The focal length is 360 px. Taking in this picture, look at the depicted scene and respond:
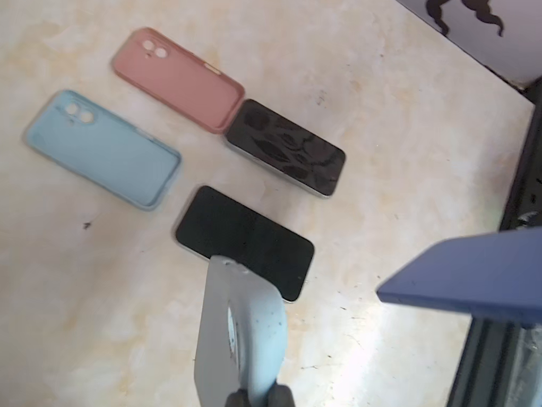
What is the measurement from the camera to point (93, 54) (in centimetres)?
41.6

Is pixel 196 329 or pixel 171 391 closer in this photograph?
pixel 171 391

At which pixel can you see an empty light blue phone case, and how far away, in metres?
[233, 325], 0.101 metres

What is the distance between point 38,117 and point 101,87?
0.074 meters

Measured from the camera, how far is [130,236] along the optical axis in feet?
1.163

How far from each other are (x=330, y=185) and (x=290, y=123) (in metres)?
0.090

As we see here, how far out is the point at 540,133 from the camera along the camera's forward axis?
59.1 cm

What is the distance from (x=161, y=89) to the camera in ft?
1.385

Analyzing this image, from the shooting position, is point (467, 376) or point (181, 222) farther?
point (467, 376)

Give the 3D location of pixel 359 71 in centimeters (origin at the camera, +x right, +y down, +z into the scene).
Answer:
(12.8, -17.9, 53.0)

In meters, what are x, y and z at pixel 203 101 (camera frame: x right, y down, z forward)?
(-0.083, -0.117, 0.434)

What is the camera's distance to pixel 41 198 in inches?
13.48

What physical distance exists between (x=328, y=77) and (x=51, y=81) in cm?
34.9

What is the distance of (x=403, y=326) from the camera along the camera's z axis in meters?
0.409

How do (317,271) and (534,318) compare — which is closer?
(534,318)

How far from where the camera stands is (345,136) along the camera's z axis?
480mm

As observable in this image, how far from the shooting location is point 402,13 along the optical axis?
60.5 centimetres

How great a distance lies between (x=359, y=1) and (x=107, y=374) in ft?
1.958
